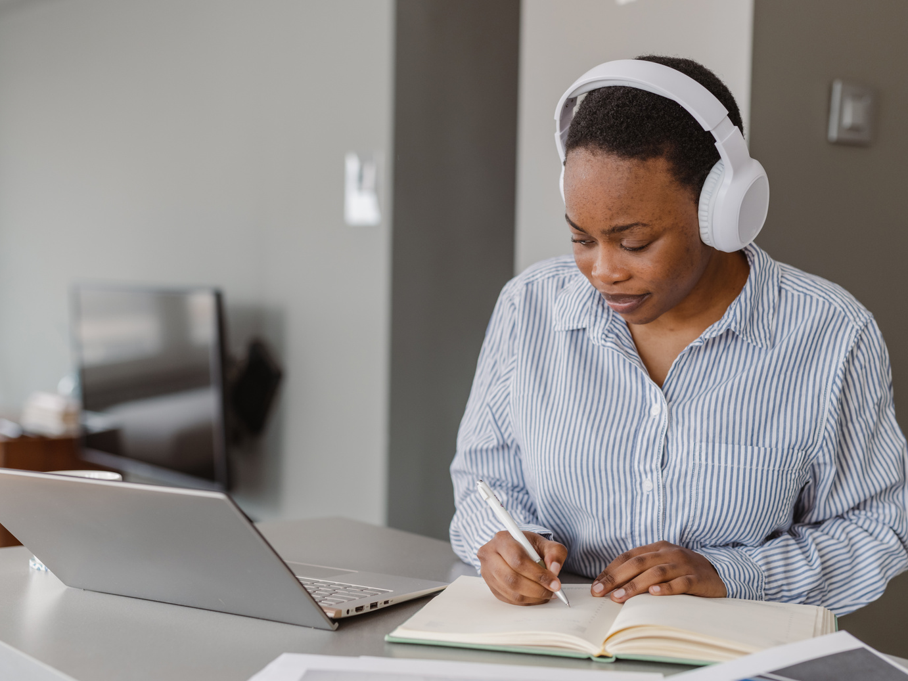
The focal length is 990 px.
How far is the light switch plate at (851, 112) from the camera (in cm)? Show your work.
Endpoints: (851, 83), (851, 144)
True size ≈ 11.2 cm
Size in pixels = 144 - 83 = 61 px
Distance from the camera = focal length · true size / size in pixels = 990 · 11.2 / 61 = 181.8 cm
